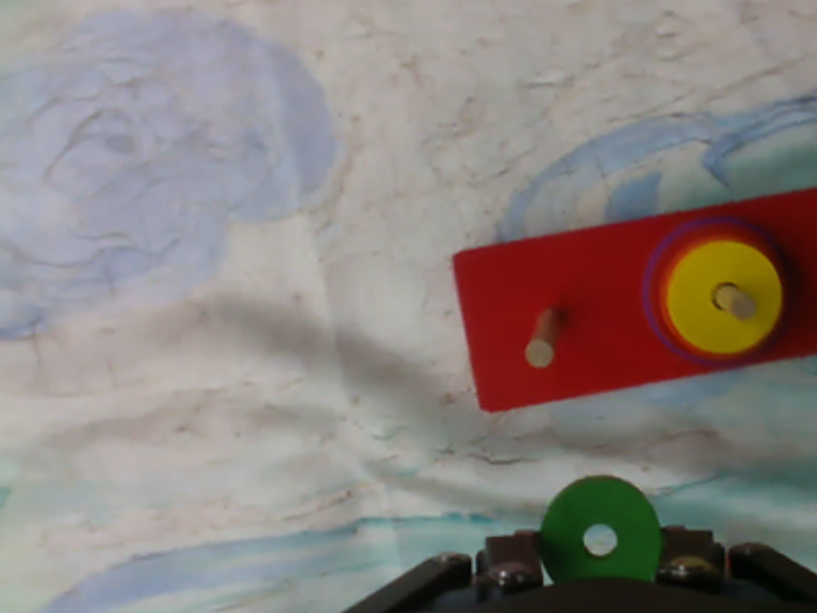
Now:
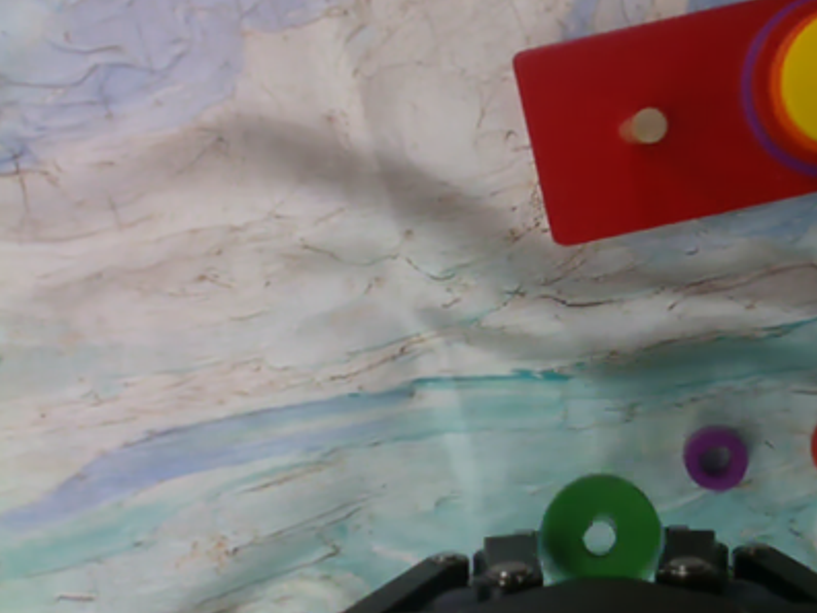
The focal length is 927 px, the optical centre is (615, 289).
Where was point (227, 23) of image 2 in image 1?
[215, 218]
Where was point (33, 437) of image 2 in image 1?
[36, 557]
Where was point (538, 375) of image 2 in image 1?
[466, 517]
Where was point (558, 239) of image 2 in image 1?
[484, 407]
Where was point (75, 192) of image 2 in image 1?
[80, 354]
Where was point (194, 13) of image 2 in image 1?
[187, 209]
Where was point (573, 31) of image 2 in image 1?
[506, 232]
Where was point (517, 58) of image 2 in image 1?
[456, 256]
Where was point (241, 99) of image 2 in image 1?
[224, 281]
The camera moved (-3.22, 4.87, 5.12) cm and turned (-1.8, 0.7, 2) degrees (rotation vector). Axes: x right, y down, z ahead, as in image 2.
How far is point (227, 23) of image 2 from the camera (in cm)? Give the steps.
In image 1: (215, 218)
Lens distortion: small
Without the rotation = (215, 218) rotated by (1.8, -0.7, -2) degrees = (198, 203)
Parallax in y = 203 - 23 = 180 px
Pixels from centre = 203 - 289 = -86 px
Depth = (focal length · move down - pixels from centre · move ahead) / parallax = (927 · 4.87 - (-86) · 5.12) / 180 = (4514.49 - (-440.32)) / 180 = 4954.81 / 180 = 27.5 cm
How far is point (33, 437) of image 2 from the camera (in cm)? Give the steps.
In image 1: (36, 557)
Lens distortion: small
Without the rotation = (36, 557) rotated by (1.8, -0.7, -2) degrees = (35, 548)
Parallax in y = 548 - 437 = 111 px
Pixels from centre = 548 - 289 = 259 px
Depth = (focal length · move down - pixels from centre · move ahead) / parallax = (927 · 4.87 - 259 · 5.12) / 111 = (4514.49 - 1326.08) / 111 = 3188.41 / 111 = 28.7 cm
